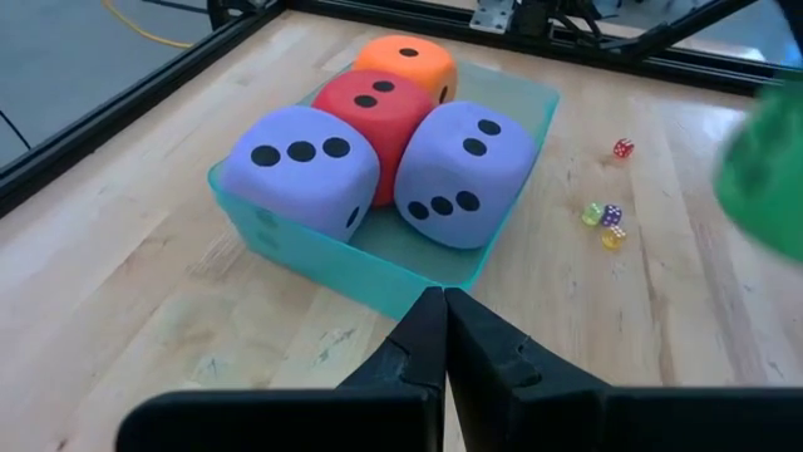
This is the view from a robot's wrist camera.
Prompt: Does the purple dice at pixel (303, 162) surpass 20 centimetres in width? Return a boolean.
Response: False

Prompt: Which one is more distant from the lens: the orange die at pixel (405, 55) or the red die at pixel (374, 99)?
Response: orange die

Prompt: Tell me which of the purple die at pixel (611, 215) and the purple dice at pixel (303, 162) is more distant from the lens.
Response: purple die

